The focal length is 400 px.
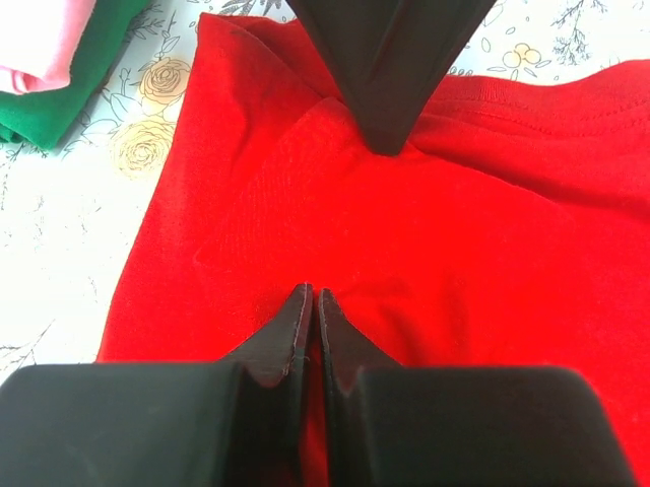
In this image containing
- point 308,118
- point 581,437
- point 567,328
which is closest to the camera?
point 581,437

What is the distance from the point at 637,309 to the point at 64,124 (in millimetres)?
248

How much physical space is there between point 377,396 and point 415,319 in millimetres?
117

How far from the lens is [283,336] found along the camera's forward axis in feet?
0.308

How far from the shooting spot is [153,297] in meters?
0.154

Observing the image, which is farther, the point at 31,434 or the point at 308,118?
the point at 308,118

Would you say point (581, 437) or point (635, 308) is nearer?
point (581, 437)

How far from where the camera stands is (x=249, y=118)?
17.2cm

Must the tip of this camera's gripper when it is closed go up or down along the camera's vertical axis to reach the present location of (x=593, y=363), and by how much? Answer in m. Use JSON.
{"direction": "down", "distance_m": 0.023}

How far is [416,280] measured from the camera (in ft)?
0.487

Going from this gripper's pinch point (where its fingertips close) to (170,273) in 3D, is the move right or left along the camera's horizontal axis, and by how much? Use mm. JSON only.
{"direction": "left", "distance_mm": 56}

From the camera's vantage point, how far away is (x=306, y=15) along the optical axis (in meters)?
0.115

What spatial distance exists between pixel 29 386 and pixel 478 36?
22.1cm

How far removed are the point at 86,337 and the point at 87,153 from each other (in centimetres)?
8.7

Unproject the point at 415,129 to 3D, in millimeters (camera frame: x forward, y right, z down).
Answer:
(166, 41, -49)

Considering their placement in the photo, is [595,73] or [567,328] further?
[595,73]

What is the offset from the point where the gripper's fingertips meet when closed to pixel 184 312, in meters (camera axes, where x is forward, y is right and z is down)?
(0.003, -0.049, 0.007)

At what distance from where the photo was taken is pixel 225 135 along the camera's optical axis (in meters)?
0.170

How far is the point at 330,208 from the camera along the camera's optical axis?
157 mm

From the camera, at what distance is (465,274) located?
0.482 feet

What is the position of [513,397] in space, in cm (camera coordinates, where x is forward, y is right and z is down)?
(3.1, 1.6, 1.2)

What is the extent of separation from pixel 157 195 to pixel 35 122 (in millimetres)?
65

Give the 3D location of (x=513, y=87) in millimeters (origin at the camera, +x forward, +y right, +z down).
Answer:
(175, 87, -71)

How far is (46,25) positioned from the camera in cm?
15.1

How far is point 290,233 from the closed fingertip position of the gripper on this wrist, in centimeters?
2.5

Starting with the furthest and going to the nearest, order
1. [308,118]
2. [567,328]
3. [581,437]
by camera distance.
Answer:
1. [308,118]
2. [567,328]
3. [581,437]

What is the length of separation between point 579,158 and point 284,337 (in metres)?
0.142
